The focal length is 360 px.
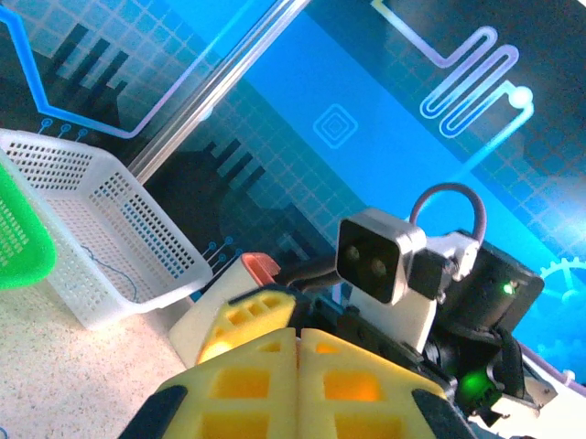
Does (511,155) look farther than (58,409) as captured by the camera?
Yes

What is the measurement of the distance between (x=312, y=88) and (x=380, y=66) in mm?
145

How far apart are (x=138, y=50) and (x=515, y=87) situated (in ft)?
2.26

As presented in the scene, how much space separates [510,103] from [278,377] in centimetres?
77.1

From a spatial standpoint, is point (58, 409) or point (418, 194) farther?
point (418, 194)

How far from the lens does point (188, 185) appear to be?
0.84 metres

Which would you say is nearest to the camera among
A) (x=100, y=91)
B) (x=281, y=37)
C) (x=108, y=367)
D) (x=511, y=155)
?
(x=108, y=367)

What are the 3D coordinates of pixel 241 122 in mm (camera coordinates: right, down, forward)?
(-116, -219, 804)

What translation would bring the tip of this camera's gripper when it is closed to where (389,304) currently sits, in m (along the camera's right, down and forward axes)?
(0.047, 0.008, 0.085)

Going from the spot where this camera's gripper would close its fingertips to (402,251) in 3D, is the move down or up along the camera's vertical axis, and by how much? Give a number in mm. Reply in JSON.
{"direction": "up", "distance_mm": 19}

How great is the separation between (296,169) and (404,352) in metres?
0.62

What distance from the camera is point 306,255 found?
30.52 inches

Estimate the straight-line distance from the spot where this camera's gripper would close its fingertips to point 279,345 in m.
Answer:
0.01

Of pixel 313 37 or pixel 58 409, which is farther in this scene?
pixel 313 37

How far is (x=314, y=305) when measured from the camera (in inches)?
9.04

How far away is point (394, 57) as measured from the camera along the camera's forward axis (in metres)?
0.72

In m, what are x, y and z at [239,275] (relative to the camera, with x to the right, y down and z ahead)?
(-0.087, 0.093, 0.583)

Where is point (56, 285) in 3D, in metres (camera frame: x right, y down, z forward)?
(-0.339, 0.096, 0.505)

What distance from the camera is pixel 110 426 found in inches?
17.08

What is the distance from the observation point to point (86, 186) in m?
0.71

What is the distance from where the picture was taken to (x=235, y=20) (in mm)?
710

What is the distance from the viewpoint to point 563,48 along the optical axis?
0.64 meters

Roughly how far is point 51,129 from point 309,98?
1.599 feet

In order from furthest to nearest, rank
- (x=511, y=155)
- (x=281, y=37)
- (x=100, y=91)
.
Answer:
(x=281, y=37) → (x=511, y=155) → (x=100, y=91)

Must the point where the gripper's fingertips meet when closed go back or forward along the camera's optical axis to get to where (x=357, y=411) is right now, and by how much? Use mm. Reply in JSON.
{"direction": "back", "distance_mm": 36}

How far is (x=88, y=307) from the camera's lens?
0.48m

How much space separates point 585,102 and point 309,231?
56.3cm
